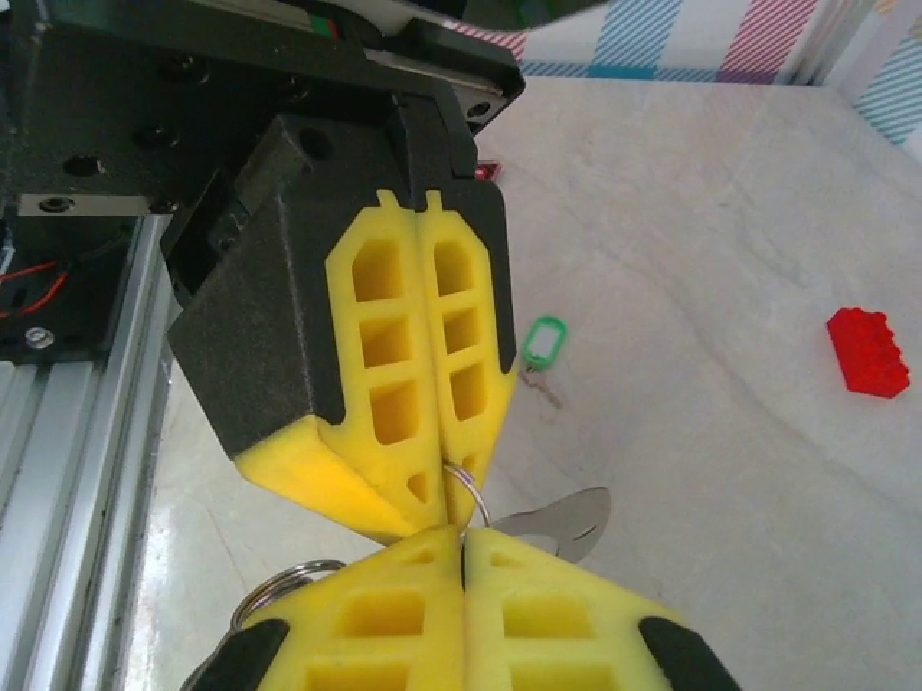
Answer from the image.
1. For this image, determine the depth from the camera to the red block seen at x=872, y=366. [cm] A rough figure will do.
The camera is separated from the red block seen at x=872, y=366 by 38 cm.
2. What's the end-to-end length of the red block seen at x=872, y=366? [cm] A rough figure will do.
The overall length of the red block seen at x=872, y=366 works out to 7 cm.
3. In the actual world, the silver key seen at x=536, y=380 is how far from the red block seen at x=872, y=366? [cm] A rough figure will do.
The Euclidean distance from the silver key seen at x=536, y=380 to the red block seen at x=872, y=366 measures 23 cm.
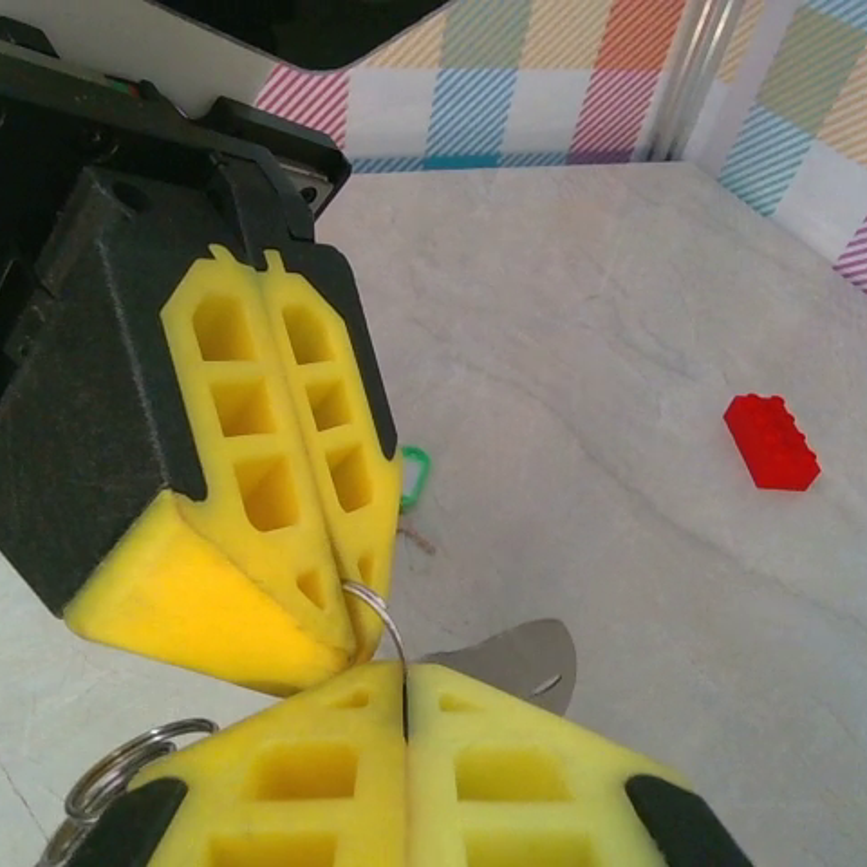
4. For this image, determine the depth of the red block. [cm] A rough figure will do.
The camera is separated from the red block by 42 cm.
